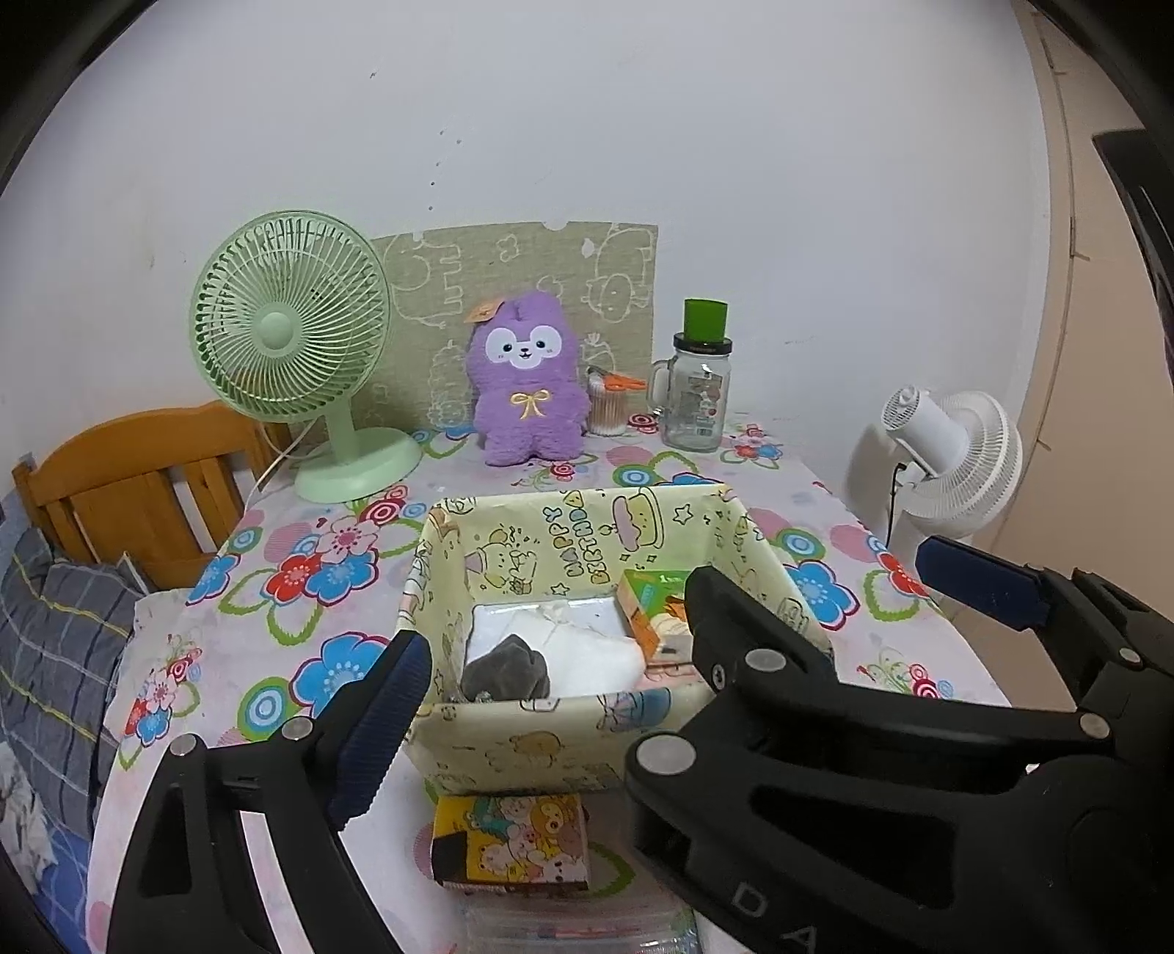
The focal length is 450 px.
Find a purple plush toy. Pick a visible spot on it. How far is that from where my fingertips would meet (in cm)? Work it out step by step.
Where the fingertips would meet: at (590, 630), depth ~ 13.1 cm
Purple plush toy: at (523, 356), depth ~ 50.2 cm
Forward = object depth - fingertip depth = 50.2 - 13.1 = 37.1 cm
Right of the fingertips ~ -7.9 cm
Down from the fingertips ~ -21.8 cm
Distance = sqrt(forward**2 + right**2 + down**2) = sqrt(37.1**2 + (-7.9)**2 + (-21.8)**2) = 43.7 cm
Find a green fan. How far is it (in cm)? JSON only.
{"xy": [291, 310], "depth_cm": 30.5}
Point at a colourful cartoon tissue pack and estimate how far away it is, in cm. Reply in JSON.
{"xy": [491, 842], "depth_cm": 16.8}
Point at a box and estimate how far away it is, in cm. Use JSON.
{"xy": [650, 597], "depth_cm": 27.3}
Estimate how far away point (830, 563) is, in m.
0.38
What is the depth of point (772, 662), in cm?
6.9
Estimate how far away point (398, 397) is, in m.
0.59
